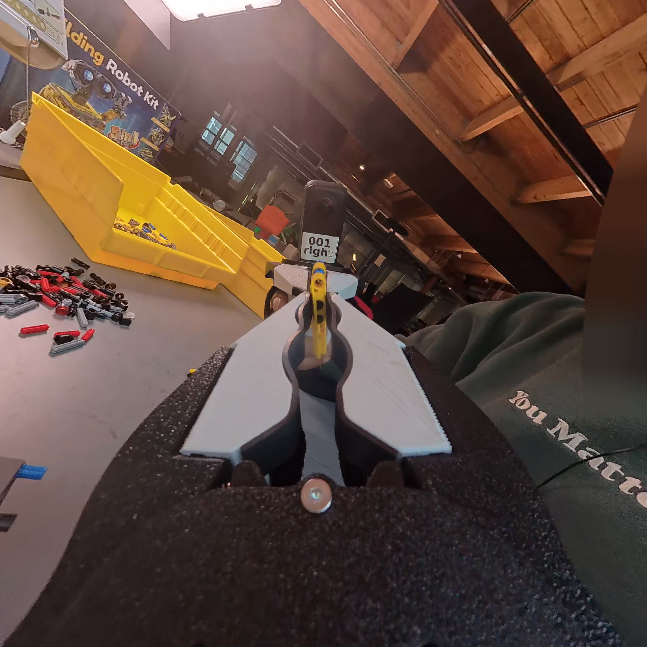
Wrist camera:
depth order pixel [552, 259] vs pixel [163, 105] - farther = pixel [552, 259]
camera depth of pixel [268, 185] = 16.2 ft
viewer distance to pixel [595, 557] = 0.6 ft
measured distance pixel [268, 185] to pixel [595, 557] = 18.2 ft
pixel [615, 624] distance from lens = 0.5 ft
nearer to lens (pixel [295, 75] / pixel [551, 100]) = pixel [551, 100]
